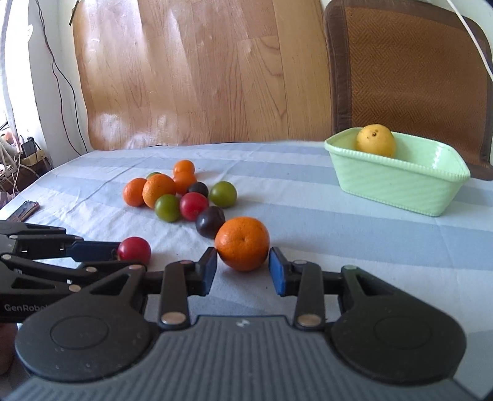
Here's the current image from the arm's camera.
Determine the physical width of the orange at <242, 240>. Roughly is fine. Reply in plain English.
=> Side to side, the width of the orange at <242, 240> is about 3 cm.
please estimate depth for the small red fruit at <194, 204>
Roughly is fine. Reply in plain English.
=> Seen from the camera, the small red fruit at <194, 204> lies at a depth of 22 cm.
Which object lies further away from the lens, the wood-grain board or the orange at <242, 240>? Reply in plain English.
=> For the wood-grain board versus the orange at <242, 240>, the deeper object is the wood-grain board.
